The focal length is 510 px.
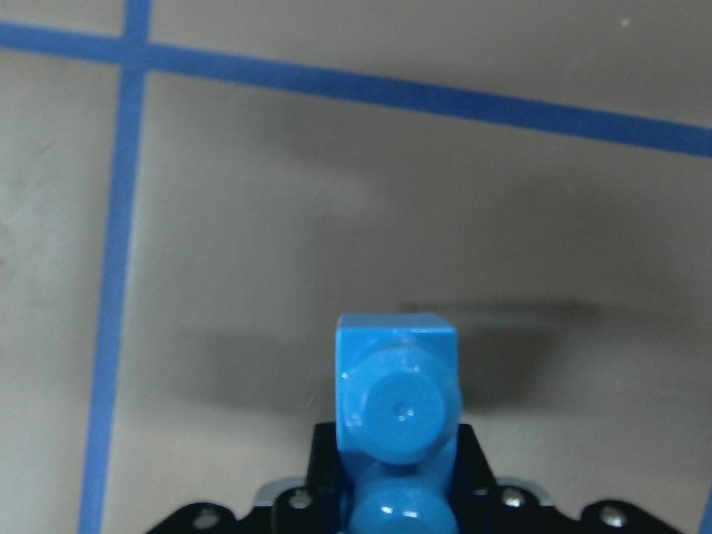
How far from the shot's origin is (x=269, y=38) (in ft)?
0.60

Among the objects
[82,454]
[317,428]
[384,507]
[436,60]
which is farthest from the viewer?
[82,454]

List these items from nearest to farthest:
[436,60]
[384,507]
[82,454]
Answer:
[384,507] → [436,60] → [82,454]

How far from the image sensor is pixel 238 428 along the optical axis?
20.2 centimetres

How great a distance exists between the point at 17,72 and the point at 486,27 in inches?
6.79

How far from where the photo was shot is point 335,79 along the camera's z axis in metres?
0.18

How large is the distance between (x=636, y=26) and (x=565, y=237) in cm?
7.6

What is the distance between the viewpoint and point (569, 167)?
0.18 meters

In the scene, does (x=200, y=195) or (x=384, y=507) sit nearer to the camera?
(x=384, y=507)

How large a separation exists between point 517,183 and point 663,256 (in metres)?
0.06

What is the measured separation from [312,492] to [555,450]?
0.384 feet

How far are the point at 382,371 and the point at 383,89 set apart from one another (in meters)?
0.11

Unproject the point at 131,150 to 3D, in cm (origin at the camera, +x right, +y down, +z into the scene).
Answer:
(-8.5, -4.3, 19.2)

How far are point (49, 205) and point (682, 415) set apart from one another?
0.825 ft

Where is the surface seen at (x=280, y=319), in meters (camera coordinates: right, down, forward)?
(-0.030, 0.020, 0.195)

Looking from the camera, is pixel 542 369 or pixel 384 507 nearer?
pixel 384 507

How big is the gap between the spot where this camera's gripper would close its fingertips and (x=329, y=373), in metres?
0.05

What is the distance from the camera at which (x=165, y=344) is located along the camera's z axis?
0.654ft

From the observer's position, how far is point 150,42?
0.613 feet

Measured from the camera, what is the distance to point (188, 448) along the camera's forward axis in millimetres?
204

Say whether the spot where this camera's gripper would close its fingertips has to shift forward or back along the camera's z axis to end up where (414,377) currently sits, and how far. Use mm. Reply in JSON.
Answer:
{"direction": "back", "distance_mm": 36}

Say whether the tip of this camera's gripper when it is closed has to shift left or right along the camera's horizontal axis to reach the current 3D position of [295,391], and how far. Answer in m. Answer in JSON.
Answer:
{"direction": "left", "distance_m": 0.037}

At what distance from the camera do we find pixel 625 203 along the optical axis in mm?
184

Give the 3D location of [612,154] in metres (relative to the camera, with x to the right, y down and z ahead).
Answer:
(0.089, -0.040, 0.182)

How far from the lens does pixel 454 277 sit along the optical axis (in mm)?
189

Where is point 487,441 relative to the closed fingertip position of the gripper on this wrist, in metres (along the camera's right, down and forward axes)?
(0.037, 0.008, 0.036)
